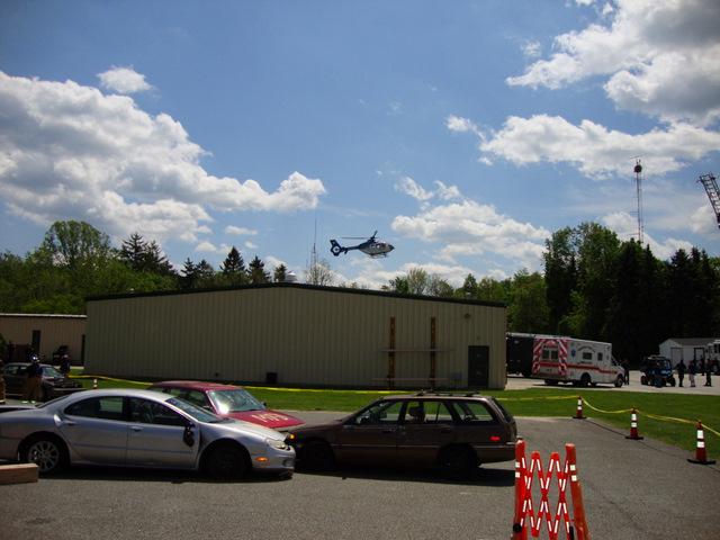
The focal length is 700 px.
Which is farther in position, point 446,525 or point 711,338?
point 711,338

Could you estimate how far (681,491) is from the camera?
10.7 meters

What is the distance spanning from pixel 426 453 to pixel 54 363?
143ft

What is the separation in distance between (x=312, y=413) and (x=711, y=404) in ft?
58.9

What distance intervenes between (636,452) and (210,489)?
31.2 ft

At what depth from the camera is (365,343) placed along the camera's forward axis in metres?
37.9

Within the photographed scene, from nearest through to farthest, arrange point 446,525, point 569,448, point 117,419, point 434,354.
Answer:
point 569,448
point 446,525
point 117,419
point 434,354

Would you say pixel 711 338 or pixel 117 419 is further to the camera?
pixel 711 338

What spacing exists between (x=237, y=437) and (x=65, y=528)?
3431mm

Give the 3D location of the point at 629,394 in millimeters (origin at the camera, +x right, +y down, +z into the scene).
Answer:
(13948, 6435, 36031)

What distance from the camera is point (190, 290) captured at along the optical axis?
40.4 meters

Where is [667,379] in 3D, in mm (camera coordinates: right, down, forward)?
(20597, 7343, 46594)

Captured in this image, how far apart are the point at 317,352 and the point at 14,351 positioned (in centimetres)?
2073

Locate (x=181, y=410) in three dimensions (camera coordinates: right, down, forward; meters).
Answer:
(-2.80, 2.20, 10.92)

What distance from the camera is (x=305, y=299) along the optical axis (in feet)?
126

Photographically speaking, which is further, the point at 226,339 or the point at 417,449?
the point at 226,339

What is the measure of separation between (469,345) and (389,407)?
26.4 metres

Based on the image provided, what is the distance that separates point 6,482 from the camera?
375 inches

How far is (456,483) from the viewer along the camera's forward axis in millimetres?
11312

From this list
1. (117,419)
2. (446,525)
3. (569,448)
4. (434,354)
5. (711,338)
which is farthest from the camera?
(711,338)

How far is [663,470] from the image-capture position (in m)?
12.6

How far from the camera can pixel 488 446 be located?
11.5 meters

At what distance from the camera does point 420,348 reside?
124 ft
